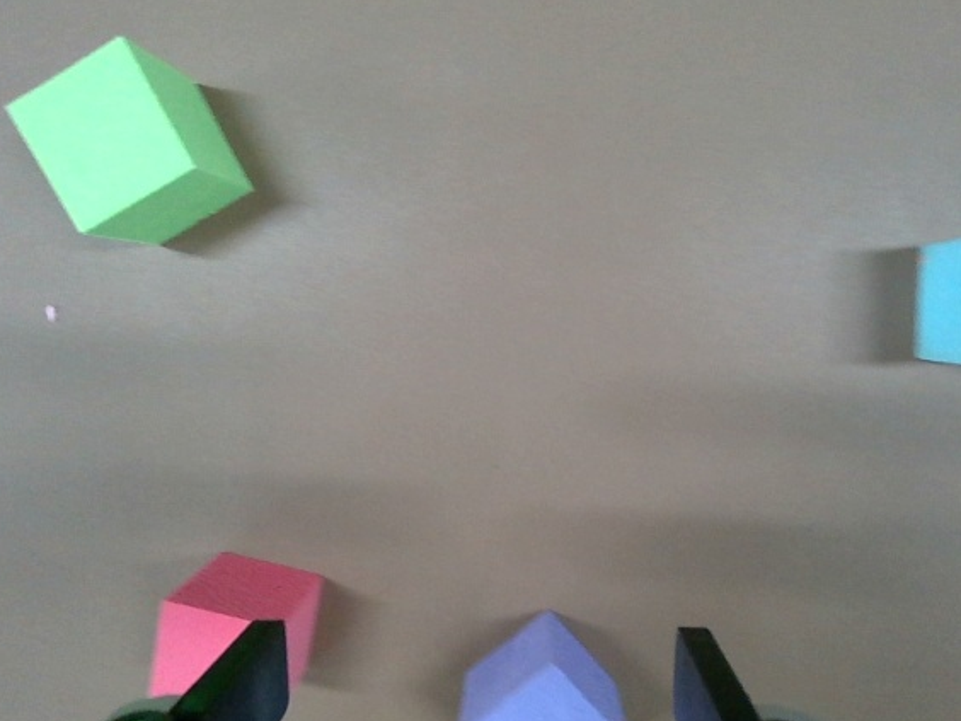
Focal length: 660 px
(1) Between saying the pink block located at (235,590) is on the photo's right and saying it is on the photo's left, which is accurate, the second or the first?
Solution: The second.
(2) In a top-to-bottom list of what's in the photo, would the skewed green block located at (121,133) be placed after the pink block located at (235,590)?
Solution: No.
